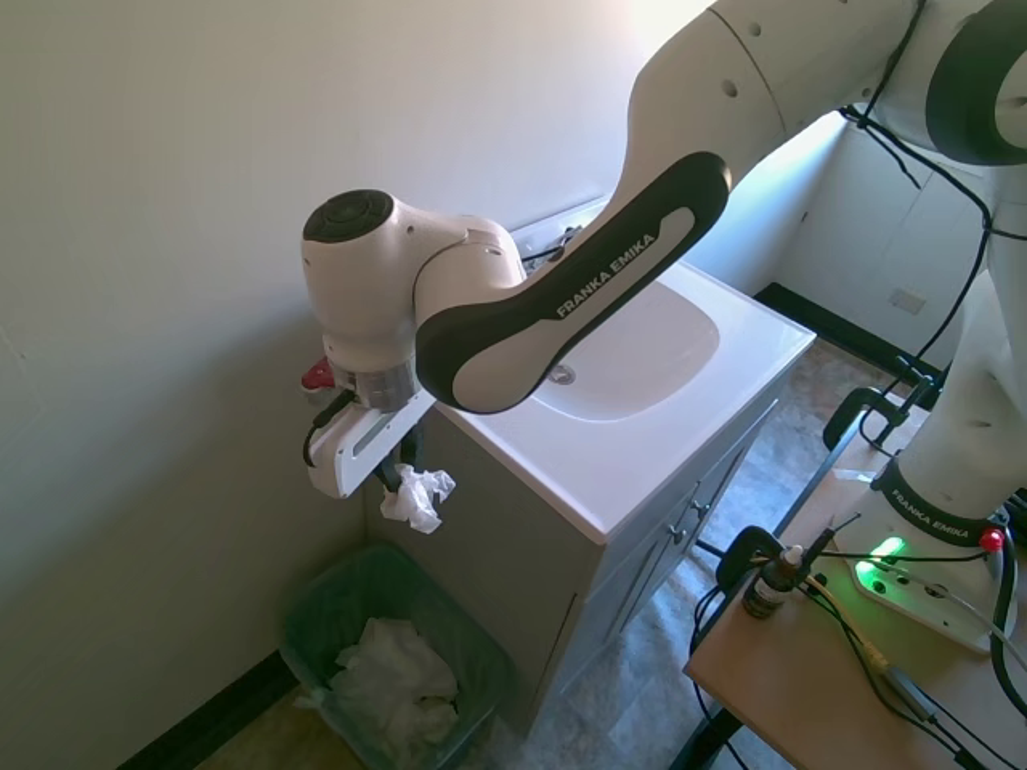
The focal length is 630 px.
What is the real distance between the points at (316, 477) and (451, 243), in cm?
24.9
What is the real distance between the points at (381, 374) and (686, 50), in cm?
33.8
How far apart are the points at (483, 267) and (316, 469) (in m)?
0.24
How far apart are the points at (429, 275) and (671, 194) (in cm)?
19.4
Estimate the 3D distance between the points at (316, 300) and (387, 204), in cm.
9.6
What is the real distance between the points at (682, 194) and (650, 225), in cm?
2.8
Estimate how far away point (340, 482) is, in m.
0.57
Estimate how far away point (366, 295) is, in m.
0.48
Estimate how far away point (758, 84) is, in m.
0.41
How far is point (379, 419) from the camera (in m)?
0.60
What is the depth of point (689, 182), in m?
0.41
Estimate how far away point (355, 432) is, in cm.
56.4
